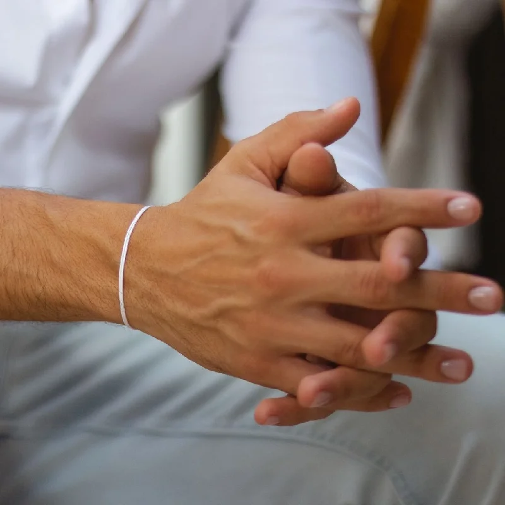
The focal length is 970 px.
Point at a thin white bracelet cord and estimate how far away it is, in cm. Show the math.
Pixel: (123, 263)
Opposite edges: (123, 324), (141, 209)
Size in pixels = sqrt((141 - 123)**2 + (324 - 209)**2) = 116 px
True size ~ 6.1 cm
Depth = focal length * true size / size in pixels = 970 * 6.1 / 116 = 51.0 cm
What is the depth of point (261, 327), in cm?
48.6
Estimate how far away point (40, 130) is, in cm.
66.4
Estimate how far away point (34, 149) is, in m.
0.664
